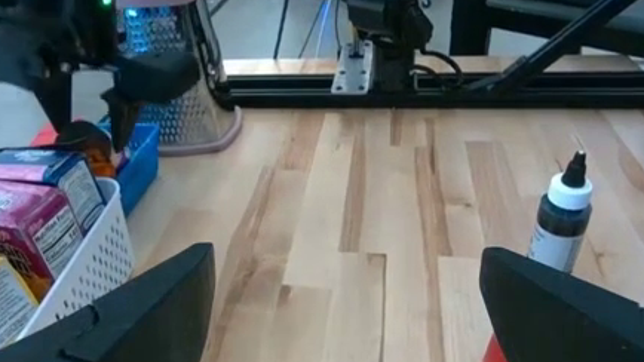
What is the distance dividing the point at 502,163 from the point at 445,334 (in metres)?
0.25

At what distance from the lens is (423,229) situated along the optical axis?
18.05 inches

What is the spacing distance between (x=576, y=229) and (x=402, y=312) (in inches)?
5.58

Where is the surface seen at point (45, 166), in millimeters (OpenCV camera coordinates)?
(-196, -10, 333)

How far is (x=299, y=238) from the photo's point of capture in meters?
0.46

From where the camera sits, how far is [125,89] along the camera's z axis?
368 millimetres

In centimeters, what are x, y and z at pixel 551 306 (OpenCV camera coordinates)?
(3.9, 2.1, 8.2)

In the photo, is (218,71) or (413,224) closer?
(413,224)

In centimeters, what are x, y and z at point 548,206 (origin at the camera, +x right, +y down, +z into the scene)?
(16.5, 1.9, 35.7)

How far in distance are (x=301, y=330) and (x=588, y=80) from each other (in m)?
0.53

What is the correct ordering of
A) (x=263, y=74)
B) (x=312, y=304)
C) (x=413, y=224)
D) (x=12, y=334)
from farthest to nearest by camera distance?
(x=263, y=74)
(x=413, y=224)
(x=312, y=304)
(x=12, y=334)

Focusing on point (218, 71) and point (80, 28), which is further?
point (218, 71)

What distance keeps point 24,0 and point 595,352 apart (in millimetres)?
373

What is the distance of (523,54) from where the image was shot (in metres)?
0.85

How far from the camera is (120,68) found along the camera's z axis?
0.37m

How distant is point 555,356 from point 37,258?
310 millimetres

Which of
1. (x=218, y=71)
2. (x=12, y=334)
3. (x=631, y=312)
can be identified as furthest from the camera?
(x=218, y=71)

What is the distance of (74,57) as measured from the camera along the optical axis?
339mm

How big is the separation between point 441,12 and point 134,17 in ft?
2.09

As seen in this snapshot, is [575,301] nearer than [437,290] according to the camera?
Yes

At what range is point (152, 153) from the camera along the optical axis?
528 mm

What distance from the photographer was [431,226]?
1.515 ft

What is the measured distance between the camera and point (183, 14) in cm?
52.9
